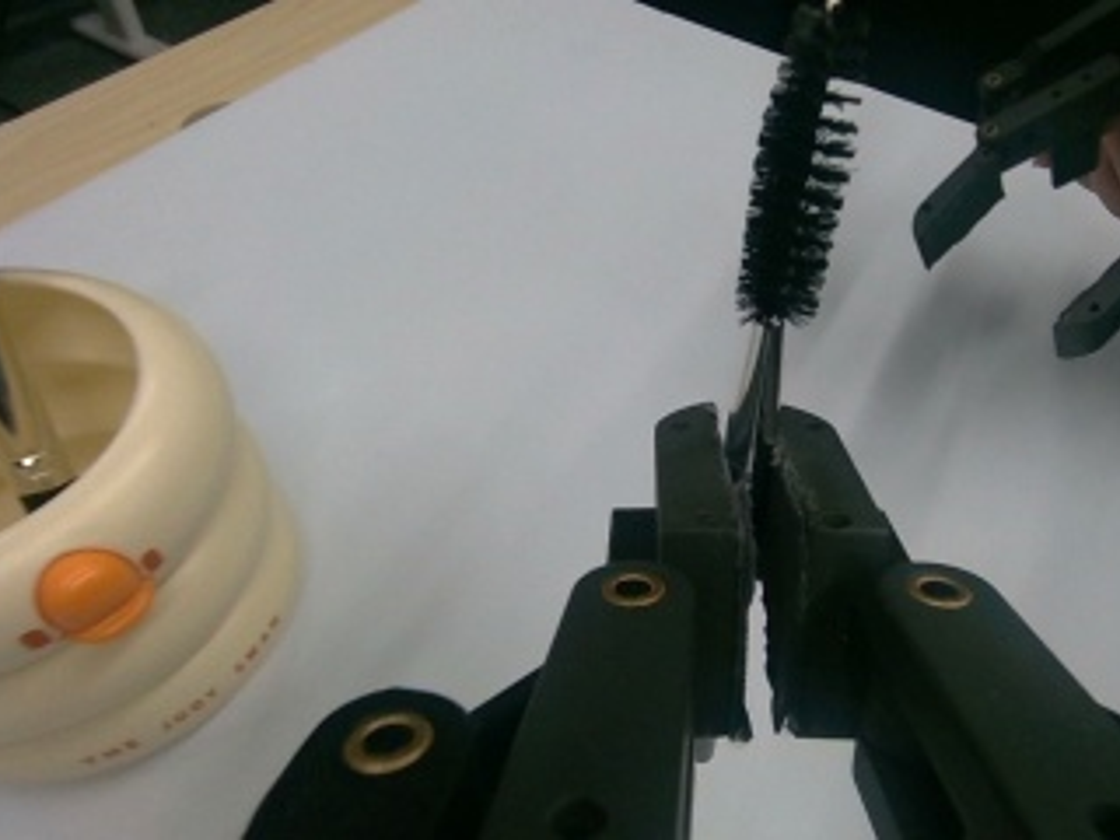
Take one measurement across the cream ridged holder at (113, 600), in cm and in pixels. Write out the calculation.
True size ≈ 12.1 cm
Opposite edges: (113, 288), (113, 764)
Size in the image = 764 - 288 = 476 px
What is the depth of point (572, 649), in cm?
6.5
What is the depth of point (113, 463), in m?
0.152
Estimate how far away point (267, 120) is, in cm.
38.8
